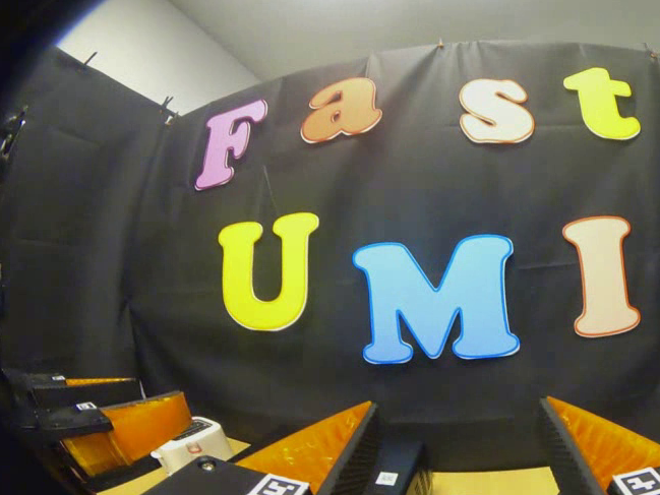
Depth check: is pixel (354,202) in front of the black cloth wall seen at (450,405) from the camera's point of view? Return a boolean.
false
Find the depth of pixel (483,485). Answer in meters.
The depth is 0.463 m.
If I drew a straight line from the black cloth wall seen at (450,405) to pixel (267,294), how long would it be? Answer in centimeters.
They're about 51.4 cm apart.
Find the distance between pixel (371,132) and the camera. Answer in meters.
0.770 m or so.
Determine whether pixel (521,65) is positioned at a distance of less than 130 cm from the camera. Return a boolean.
true
